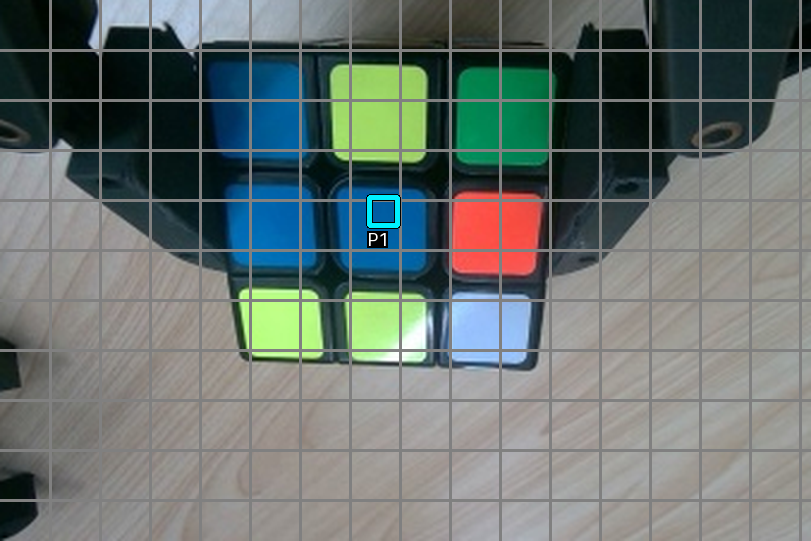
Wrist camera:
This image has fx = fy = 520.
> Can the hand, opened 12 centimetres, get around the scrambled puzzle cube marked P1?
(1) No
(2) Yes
2
